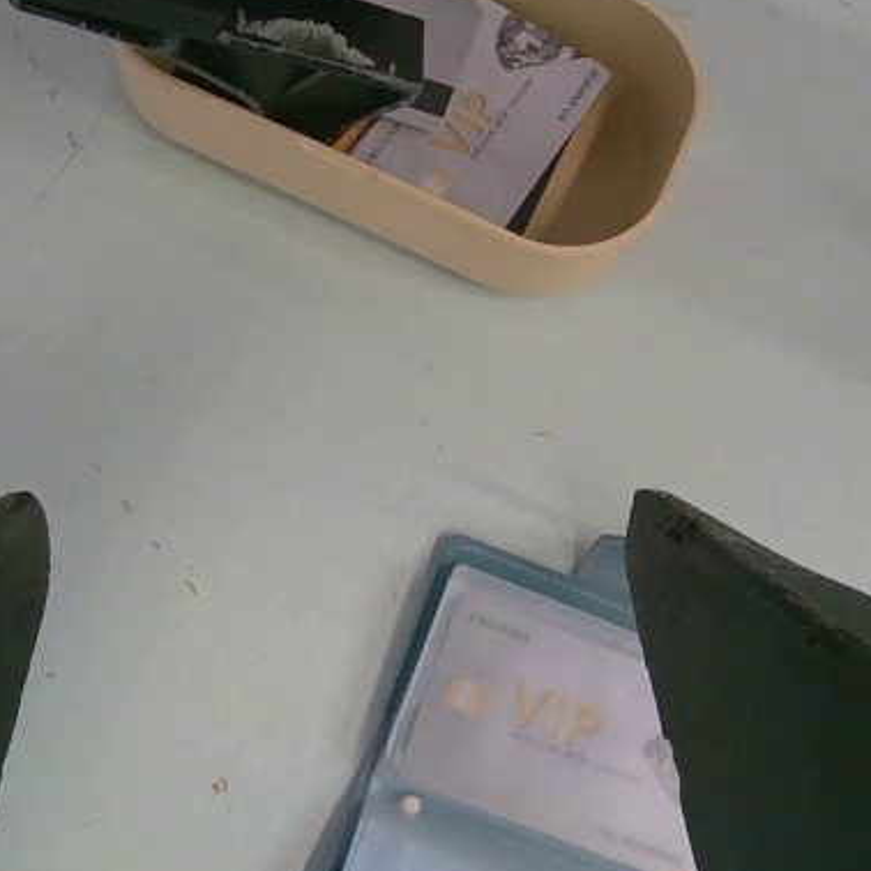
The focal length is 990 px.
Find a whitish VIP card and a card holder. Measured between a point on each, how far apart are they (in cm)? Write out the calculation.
Whitish VIP card: pixel (526, 736), depth ≈ 27.8 cm
Card holder: pixel (521, 832), depth ≈ 27.3 cm
Offset in the image plane ≈ 2.5 cm
Depth offset = 27.8 − 27.3 = 0.5 cm
Total distance = √(offset in the image plane² + depth offset²) = √(2.5² + 0.5²) = 2.5 cm
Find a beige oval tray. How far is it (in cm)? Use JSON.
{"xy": [602, 206], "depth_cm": 32.8}
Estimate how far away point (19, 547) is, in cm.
13.5
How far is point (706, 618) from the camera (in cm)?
11.6
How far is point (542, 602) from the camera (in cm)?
29.0
